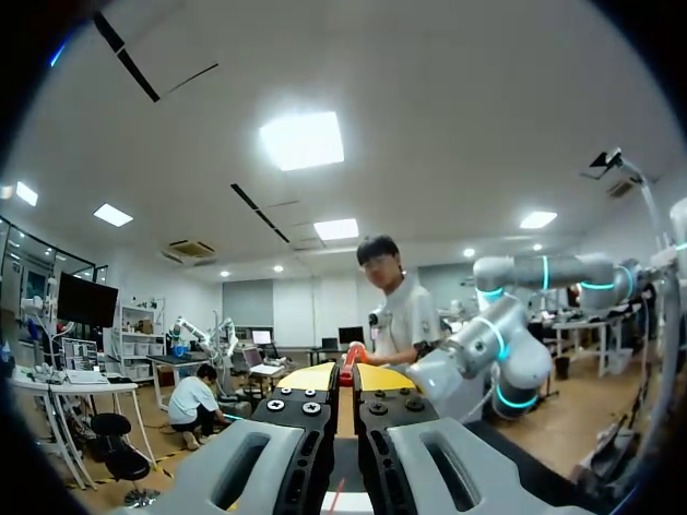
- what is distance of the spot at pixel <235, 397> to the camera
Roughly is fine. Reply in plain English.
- That's 2.2 metres.
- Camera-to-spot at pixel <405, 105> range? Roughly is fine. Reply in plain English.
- Estimated at 1.4 metres.
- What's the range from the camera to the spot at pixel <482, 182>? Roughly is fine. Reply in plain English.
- Estimated at 2.3 metres.
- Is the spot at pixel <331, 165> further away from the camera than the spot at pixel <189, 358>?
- no
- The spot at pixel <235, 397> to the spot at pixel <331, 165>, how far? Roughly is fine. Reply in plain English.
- 2.8 metres
